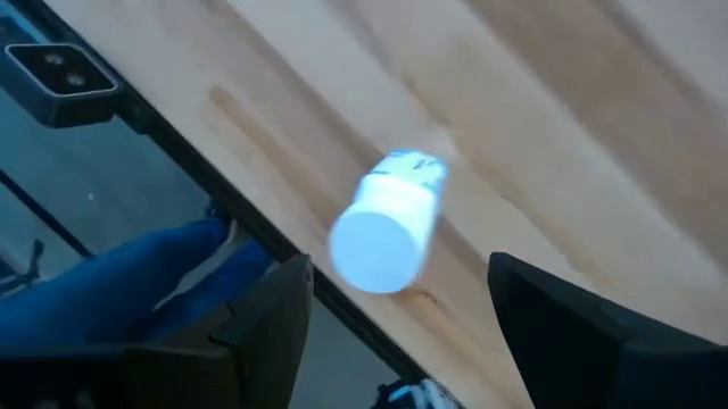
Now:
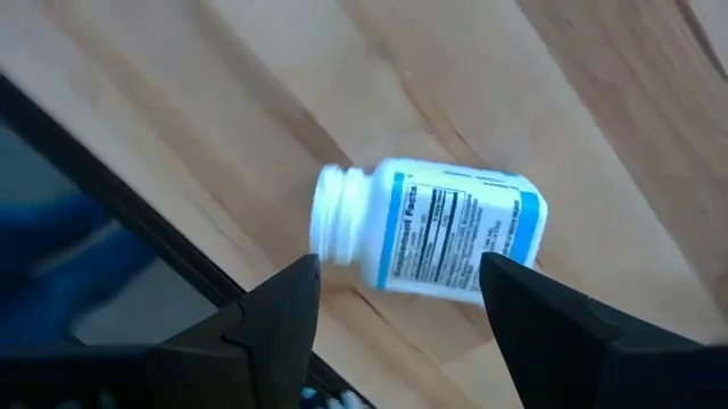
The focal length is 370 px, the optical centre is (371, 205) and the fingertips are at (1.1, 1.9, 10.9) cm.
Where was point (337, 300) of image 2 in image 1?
[413, 303]
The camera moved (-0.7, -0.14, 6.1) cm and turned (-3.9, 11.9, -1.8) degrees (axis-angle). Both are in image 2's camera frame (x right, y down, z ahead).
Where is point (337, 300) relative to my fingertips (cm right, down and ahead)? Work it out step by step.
Same point in image 1: (413, 303)
Lens distortion: small
Corrected for the turn = (413, 303) rotated by (3.9, -11.9, 1.8) degrees = (333, 276)
Disparity in y = 276 - 300 = -24 px
Pixels from centre = 276 - 205 = 71 px
Depth = (focal length · move down - pixels from centre · move ahead) / disparity = (370 · (-0.14) - 71 · 6.1) / (-24) = (-51.8 - 433.1) / (-24) = -484.9 / (-24) = 20.2 cm
Right of the camera = (x - centre x) · depth / focal length = (337 - 371) · 20.2 / 370 = -1.9 cm
Down from the camera = (y - centre y) · depth / focal length = (300 - 205) · 20.2 / 370 = 5.2 cm
Offset = (right, down, depth) - fingertips = (-1.9, 5.2, 20.2) - (1.1, 1.9, 10.9) = (-3.0, 3.3, 9.3) cm
Between the fingers? no
